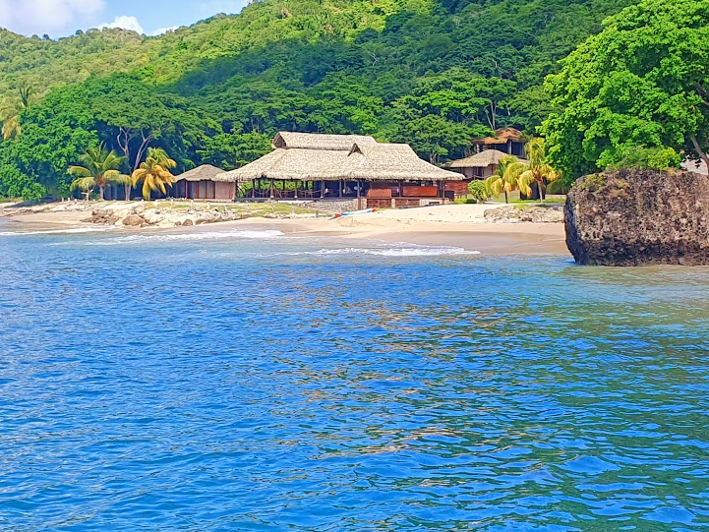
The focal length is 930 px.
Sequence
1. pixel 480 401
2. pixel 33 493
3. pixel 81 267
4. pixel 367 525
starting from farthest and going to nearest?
pixel 81 267 → pixel 480 401 → pixel 33 493 → pixel 367 525

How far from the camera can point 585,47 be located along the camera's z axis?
60468 mm

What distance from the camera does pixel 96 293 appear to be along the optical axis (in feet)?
93.4

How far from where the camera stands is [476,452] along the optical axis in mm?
10194

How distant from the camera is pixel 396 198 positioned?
7678cm

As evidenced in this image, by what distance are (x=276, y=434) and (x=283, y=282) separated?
18257 millimetres

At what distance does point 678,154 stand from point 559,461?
43692 mm

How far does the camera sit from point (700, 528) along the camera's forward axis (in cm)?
748

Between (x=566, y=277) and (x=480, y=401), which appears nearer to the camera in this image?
(x=480, y=401)

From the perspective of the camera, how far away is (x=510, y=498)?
860cm

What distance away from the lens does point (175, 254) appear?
44.5 meters

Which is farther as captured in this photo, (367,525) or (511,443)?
(511,443)

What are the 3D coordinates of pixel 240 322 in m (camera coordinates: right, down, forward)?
(-2.43, 1.21, 21.26)

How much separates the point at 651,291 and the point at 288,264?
1704 centimetres

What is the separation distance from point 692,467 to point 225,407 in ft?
21.1

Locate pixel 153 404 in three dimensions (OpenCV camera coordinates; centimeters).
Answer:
(-267, 187, 1336)

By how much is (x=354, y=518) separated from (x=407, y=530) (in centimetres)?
59

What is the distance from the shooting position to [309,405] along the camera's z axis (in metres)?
12.9

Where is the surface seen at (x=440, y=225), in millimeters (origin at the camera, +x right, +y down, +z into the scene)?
(5240, -2449, 55530)

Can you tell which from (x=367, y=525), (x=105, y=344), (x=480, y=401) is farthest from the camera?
(x=105, y=344)

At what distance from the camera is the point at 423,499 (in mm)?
8813

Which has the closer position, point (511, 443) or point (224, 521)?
point (224, 521)

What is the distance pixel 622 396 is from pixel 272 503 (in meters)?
5.47
